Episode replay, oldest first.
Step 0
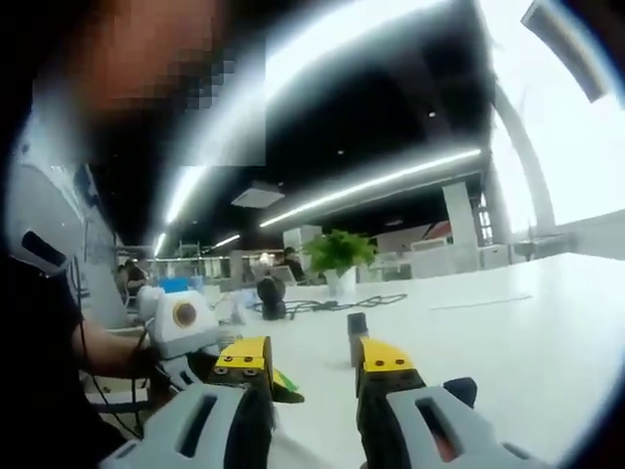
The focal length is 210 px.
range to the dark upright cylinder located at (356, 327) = 265 mm.
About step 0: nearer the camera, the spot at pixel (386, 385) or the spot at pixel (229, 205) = The spot at pixel (386, 385).
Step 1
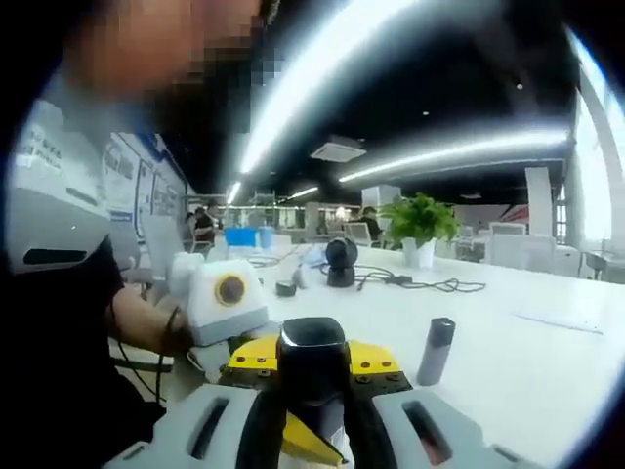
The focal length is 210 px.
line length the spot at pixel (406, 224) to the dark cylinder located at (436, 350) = 663 mm.
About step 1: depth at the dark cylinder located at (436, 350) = 169 mm.
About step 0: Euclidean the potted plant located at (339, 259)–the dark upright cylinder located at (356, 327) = 655 mm.
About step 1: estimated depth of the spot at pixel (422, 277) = 655 mm.
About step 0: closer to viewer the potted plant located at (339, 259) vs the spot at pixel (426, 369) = The spot at pixel (426, 369).
